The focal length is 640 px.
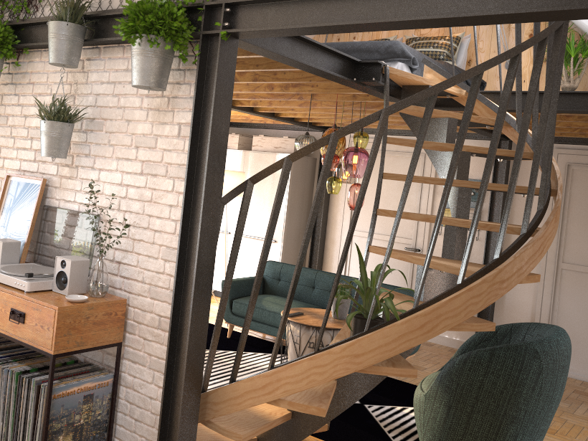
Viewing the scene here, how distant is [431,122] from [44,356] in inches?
112

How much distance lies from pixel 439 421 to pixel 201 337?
1.68 m

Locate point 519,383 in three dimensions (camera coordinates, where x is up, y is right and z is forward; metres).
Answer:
(-0.91, 1.27, 3.69)

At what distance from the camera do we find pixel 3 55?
3.92 metres

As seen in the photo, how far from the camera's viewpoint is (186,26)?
3065 millimetres

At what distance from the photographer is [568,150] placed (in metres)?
6.60

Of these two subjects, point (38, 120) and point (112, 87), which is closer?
point (112, 87)

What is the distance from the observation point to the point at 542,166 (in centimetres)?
385

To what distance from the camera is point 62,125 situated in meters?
3.47

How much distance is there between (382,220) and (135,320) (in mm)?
4843

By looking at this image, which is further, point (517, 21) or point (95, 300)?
point (95, 300)

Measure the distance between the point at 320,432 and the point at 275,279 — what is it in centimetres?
299

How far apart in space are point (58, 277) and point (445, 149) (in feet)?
7.97

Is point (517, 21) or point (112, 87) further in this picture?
point (112, 87)

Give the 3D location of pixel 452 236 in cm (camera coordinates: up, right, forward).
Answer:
(-9, 89, 364)

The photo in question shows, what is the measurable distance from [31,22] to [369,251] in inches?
99.8

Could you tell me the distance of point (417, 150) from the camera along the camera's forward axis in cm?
297

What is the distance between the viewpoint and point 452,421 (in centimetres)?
388

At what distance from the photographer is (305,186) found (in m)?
8.21

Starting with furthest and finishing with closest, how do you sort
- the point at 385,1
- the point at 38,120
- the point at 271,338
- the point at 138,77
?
the point at 271,338
the point at 38,120
the point at 138,77
the point at 385,1

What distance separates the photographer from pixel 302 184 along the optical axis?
8150 millimetres

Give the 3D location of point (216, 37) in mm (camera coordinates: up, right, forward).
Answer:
(894, -380, 3048)

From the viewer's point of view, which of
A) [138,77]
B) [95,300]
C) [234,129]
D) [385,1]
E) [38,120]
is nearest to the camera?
[385,1]
